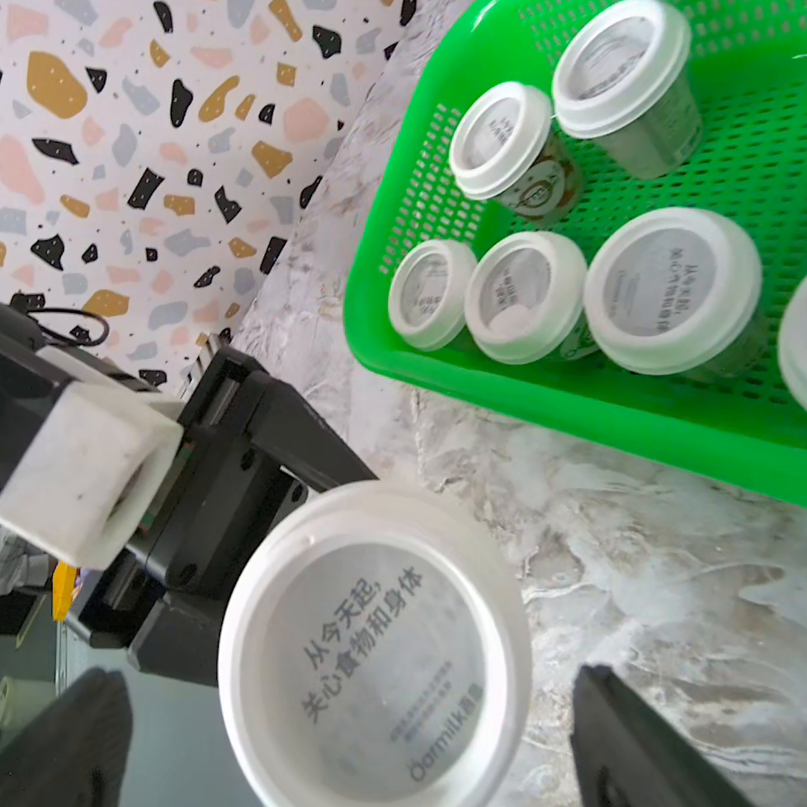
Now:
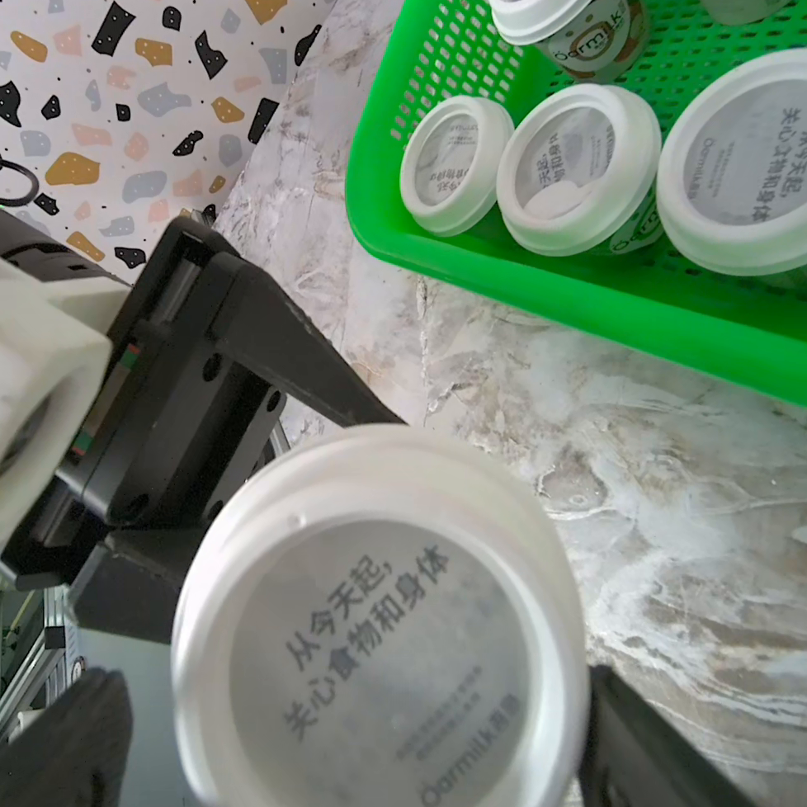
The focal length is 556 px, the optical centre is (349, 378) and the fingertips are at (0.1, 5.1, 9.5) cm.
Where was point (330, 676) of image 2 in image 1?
[337, 673]
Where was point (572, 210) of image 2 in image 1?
[524, 327]
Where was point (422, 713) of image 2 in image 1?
[408, 701]
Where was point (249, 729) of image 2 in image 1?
[277, 713]
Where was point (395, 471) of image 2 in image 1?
[381, 508]
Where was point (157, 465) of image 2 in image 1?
[203, 540]
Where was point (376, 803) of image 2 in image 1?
[375, 775]
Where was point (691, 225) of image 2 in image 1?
[613, 337]
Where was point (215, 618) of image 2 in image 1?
[250, 613]
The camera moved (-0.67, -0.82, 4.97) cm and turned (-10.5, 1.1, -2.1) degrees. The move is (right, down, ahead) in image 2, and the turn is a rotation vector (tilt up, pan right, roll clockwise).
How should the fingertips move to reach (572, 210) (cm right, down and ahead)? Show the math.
Match in image 1: (524, 327)
Lens distortion: small
Without the rotation = (524, 327) rotated by (10.5, -1.1, 2.1) degrees = (522, 229)
Disparity in x = 522 − 572 = -50 px
Pixels from centre = 522 − 349 = 173 px
Depth = (focal length × move right − pixels from centre × move ahead) / disparity = (556 × (-0.67) − 173 × 4.97) / (-50) = (-372.52 − 859.81) / (-50) = -1232.33 / (-50) = 24.6 cm
Right of the camera ≈ 9.9 cm
Down from the camera ≈ -7.0 cm
Offset = (right, down, depth) − fingertips = (9.9, -7.0, 24.6) − (0.1, 5.1, 9.5) = (9.8, -12.1, 15.1) cm
If I closed now, would that point be between the fingertips? no
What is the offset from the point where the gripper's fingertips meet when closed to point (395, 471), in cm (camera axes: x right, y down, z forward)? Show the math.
Match in image 1: (381, 508)
Lens distortion: small, but non-square pixels can throw off triangulation
Depth ≈ 8.4 cm
Right of the camera = (x − centre x) × depth / focal length = (395 − 349) × 8.4 / 556 = 0.7 cm
Down from the camera = (y − centre y) × depth / focal length = (471 − 378) × 8.4 / 556 = 1.4 cm
Offset = (right, down, depth) − fingertips = (0.7, 1.4, 8.4) − (0.1, 5.1, 9.5) = (0.6, -3.7, -1.1) cm
If I closed now, would that point be between the fingertips? no
